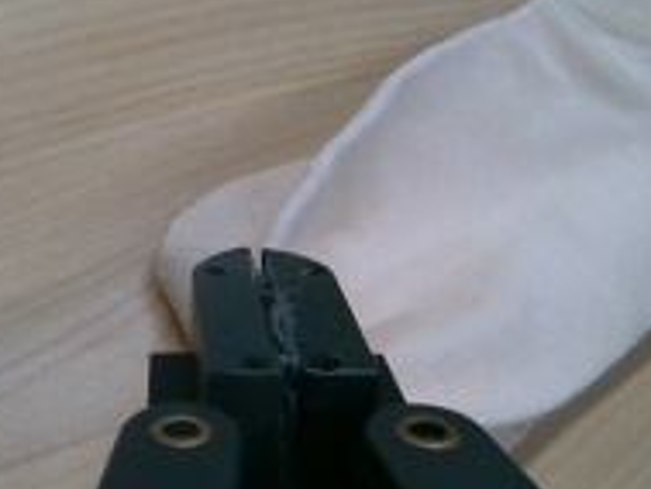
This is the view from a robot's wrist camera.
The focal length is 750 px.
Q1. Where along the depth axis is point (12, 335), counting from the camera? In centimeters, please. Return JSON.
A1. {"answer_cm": 12.7}

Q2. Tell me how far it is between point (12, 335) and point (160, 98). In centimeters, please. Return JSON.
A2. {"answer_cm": 7.8}

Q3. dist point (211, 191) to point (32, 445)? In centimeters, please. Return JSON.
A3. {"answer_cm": 7.4}

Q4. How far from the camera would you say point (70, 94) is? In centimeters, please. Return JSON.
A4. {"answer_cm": 16.8}

